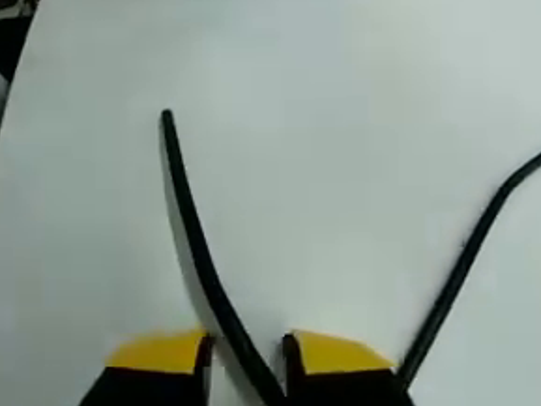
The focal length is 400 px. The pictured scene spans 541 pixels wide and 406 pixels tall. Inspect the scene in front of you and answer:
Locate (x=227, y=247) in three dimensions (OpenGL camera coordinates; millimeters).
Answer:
(-16, -17, -148)

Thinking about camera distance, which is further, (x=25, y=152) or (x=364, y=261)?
(x=25, y=152)

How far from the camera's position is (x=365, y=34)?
0.245m

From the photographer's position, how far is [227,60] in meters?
0.221

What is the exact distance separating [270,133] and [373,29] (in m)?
0.131

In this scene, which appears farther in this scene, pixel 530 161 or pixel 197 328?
pixel 530 161

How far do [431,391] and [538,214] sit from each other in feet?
0.337

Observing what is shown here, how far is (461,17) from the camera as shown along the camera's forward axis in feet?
0.895

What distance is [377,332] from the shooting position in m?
0.129

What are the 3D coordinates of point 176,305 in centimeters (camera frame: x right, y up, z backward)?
(-3.2, -3.7, -13.3)

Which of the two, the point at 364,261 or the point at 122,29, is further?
the point at 122,29

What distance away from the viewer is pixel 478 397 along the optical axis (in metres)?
0.112

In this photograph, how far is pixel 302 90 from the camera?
205 millimetres

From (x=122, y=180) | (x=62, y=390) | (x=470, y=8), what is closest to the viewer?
(x=62, y=390)

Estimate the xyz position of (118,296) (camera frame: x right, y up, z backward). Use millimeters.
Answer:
(-55, -35, -134)

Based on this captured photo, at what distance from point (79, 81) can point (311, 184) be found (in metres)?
0.153

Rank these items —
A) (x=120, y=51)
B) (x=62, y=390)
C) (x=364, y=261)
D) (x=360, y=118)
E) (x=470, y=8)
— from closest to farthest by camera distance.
(x=62, y=390) → (x=364, y=261) → (x=360, y=118) → (x=120, y=51) → (x=470, y=8)

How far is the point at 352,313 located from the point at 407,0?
0.270 meters

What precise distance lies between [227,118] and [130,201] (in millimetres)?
64

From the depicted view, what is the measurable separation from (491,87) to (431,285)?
152 millimetres

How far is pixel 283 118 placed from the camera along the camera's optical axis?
0.627 feet

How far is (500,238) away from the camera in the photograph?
0.151m

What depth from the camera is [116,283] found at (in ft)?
0.449
